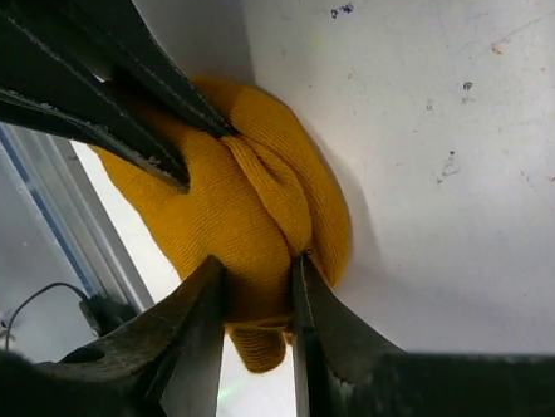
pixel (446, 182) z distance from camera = 11.7 cm.
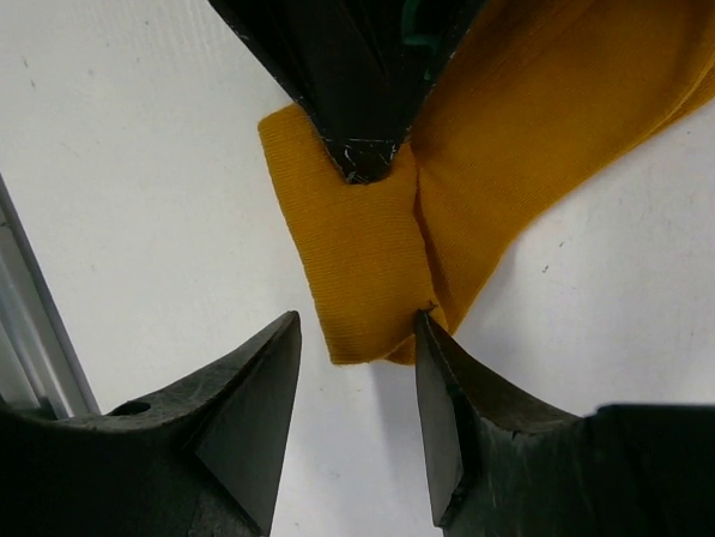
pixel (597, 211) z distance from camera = 15.3 cm.
